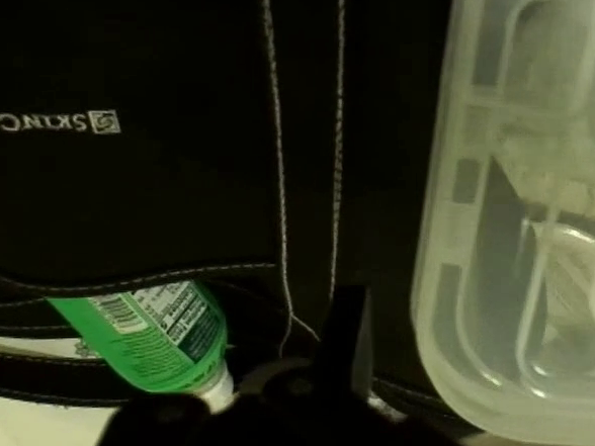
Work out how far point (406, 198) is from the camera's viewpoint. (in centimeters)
Approximately 30 centimeters
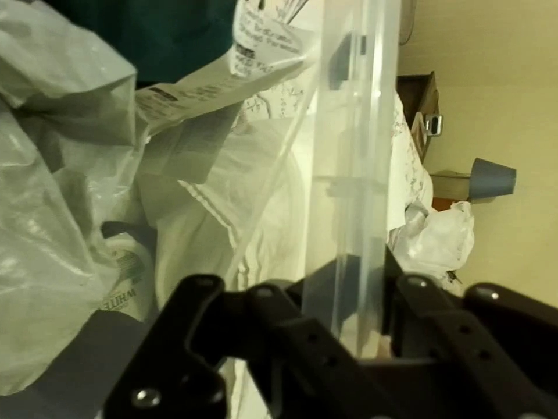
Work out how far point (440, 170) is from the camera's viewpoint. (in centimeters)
Approximately 246 centimeters
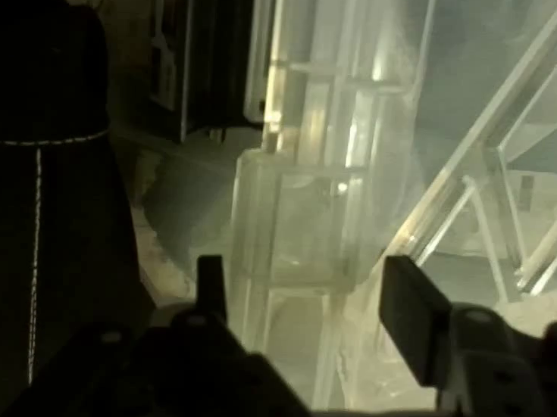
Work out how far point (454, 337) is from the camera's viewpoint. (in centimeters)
Approximately 12 centimeters
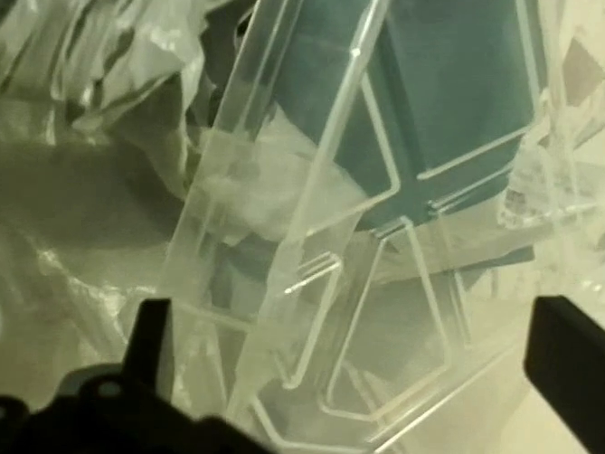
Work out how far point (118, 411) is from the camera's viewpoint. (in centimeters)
Approximately 10 centimeters
